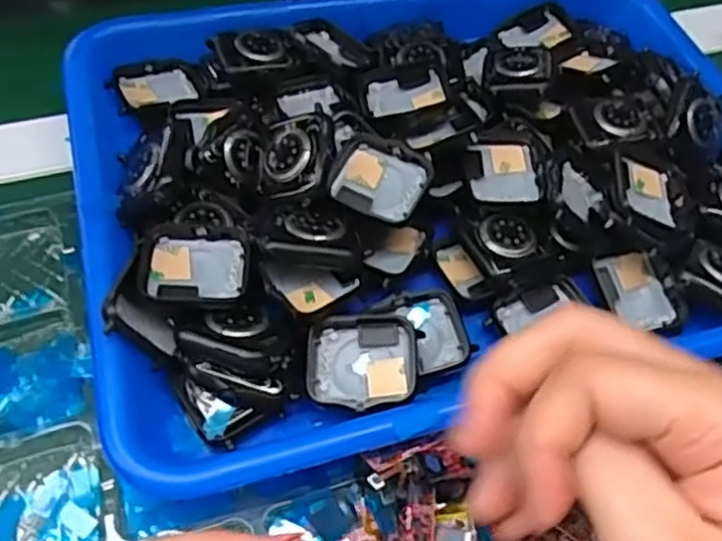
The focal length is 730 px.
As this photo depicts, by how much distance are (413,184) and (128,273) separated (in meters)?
0.124

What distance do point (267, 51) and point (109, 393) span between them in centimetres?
18.6

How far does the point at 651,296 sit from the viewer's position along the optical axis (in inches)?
12.71

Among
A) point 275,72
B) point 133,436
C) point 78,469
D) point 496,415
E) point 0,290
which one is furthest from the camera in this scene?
point 275,72

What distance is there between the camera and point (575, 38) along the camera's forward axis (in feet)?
1.333

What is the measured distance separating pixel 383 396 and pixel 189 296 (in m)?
0.084

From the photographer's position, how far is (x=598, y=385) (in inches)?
6.89

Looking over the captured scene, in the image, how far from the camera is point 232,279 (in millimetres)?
286

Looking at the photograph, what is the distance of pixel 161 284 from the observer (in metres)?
0.282

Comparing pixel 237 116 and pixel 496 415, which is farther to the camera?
pixel 237 116

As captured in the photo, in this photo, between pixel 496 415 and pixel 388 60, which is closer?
pixel 496 415

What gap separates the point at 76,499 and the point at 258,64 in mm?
209

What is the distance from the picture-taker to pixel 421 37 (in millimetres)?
369

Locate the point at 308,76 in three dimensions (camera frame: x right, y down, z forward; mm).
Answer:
(-26, -96, 362)

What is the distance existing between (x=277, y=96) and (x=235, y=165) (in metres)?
0.055

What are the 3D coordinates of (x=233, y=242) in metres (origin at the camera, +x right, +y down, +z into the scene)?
(-0.052, -0.011, 0.297)

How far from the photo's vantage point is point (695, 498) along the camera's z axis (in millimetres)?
173

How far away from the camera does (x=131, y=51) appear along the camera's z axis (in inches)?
14.18

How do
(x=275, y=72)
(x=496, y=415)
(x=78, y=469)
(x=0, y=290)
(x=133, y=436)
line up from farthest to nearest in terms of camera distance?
1. (x=275, y=72)
2. (x=0, y=290)
3. (x=78, y=469)
4. (x=133, y=436)
5. (x=496, y=415)

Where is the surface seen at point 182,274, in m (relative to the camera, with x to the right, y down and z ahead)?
(-0.071, 0.001, 0.288)

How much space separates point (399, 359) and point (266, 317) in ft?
0.178

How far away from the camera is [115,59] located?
14.05 inches

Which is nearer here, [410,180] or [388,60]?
[410,180]
